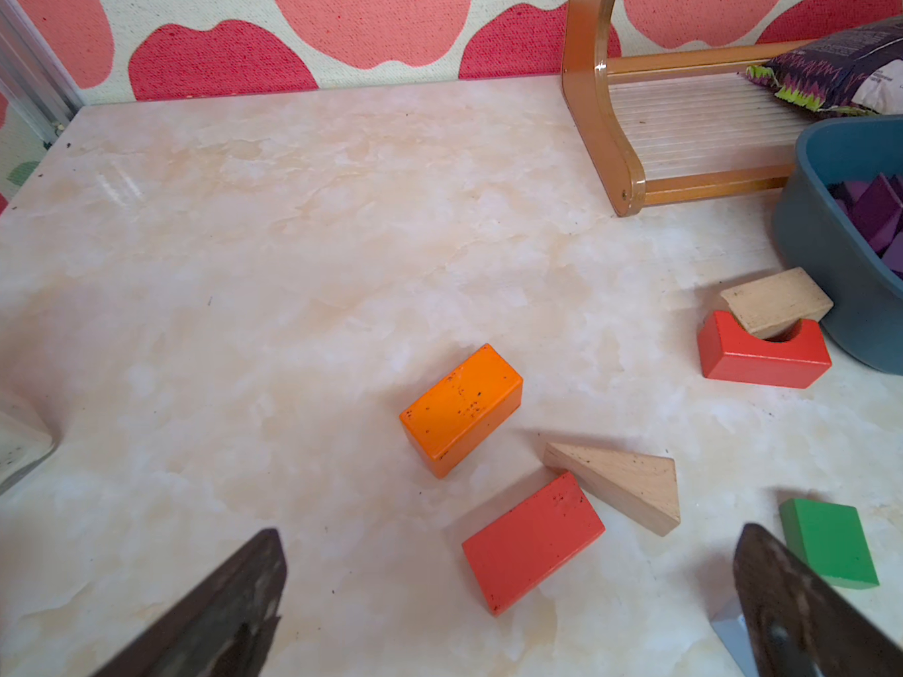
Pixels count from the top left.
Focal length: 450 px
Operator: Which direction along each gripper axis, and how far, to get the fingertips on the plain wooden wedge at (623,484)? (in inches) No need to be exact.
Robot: Using the gripper's own axes, the move from the fingertips to the plain wooden wedge at (623,484) is 2 in right, 3 in down and 3 in forward.
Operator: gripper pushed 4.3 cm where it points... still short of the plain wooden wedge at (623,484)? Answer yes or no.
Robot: yes
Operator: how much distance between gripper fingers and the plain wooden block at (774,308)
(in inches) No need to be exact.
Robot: From the end effector fingertips to the plain wooden block at (774,308) it is 9 in.
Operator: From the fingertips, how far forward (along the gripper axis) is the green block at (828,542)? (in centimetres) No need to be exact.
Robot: The forward distance from the fingertips along the approach axis to the green block at (828,542) is 7 cm.
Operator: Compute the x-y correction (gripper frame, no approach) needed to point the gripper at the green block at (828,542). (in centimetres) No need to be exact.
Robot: To center the green block at (828,542) on the tool axis, the gripper moves 15 cm right and 10 cm down.
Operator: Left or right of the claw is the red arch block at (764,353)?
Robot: Aligning the TCP with the red arch block at (764,353) requires a shift to the right.
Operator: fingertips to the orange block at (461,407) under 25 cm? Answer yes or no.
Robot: yes
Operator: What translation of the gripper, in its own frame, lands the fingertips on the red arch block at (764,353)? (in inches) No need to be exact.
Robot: Using the gripper's own axes, the move from the fingertips to the red arch block at (764,353) is 6 in right, 2 in down and 5 in forward.
